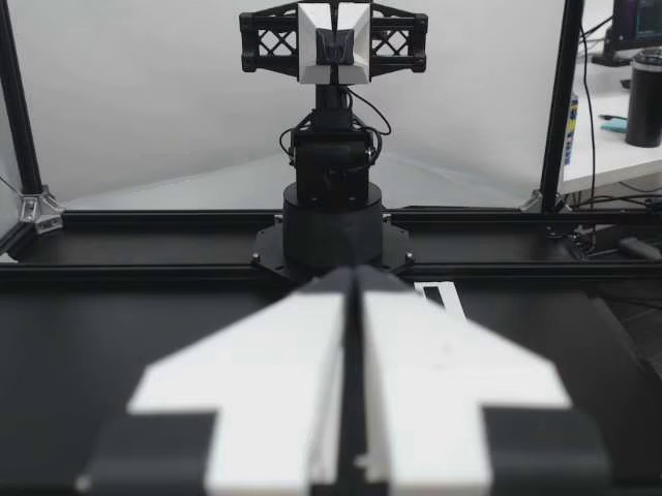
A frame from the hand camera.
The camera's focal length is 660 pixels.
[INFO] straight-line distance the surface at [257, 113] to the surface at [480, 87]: 32.4 centimetres
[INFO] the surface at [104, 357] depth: 63.7 centimetres
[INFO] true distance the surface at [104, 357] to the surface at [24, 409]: 8.7 centimetres
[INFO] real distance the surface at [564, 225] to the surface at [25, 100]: 75.5 centimetres
